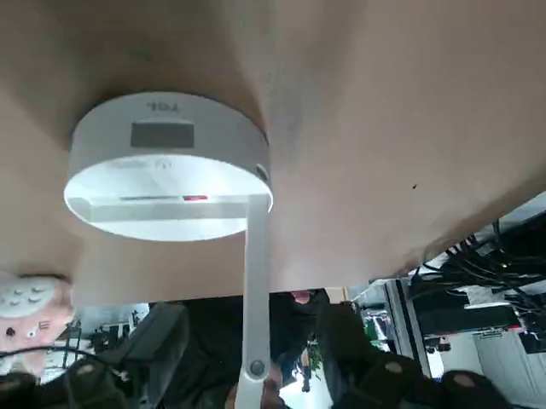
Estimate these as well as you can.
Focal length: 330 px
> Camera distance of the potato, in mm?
potato not visible
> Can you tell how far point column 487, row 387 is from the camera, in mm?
roughly 85mm
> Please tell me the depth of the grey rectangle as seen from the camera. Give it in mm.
roughly 151mm
